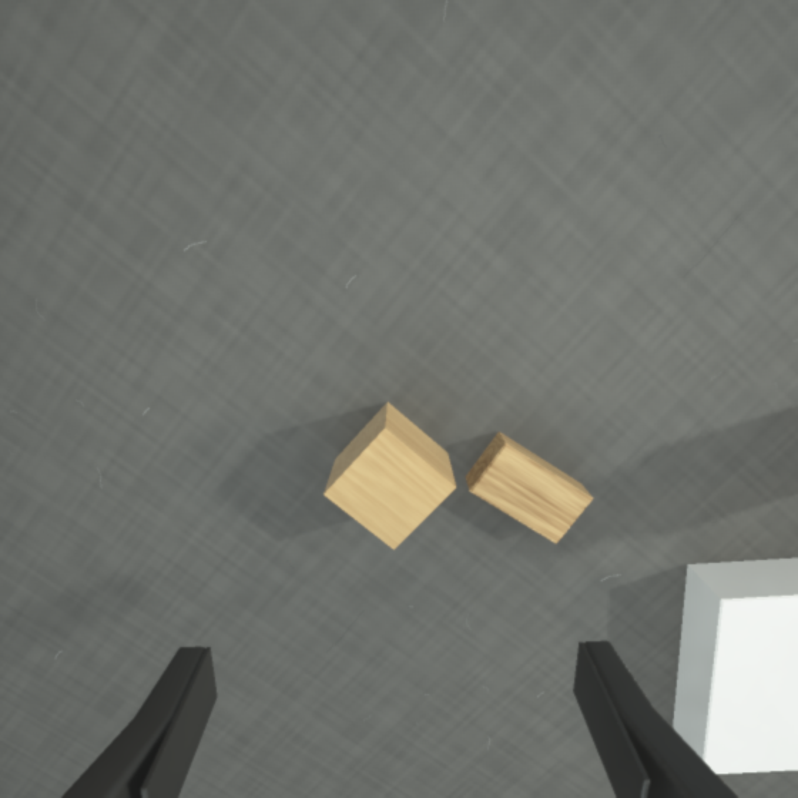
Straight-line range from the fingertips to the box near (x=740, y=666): 20.5 cm.
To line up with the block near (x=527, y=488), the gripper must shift right.
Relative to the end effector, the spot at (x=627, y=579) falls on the right.
